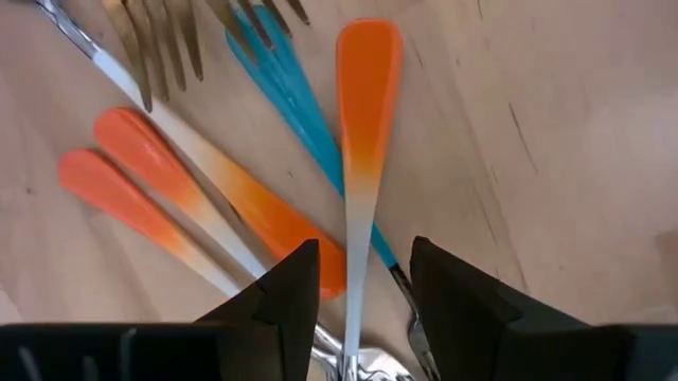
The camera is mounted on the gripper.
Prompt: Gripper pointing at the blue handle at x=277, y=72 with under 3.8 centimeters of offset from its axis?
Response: Nope.

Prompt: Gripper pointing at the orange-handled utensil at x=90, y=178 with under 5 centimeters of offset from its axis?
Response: Nope.

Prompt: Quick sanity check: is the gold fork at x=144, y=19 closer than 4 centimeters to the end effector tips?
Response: Nope.

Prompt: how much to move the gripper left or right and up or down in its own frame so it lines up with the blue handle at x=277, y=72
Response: Aligning the claw with the blue handle at x=277, y=72 in the gripper's frame takes 3.0 centimeters left and 5.3 centimeters up.

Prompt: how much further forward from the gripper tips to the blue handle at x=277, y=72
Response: The blue handle at x=277, y=72 lies ahead of the gripper tips, along the gripper axis, by 2.2 centimeters.

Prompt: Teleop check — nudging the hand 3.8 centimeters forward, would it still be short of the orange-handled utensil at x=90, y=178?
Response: Nope.

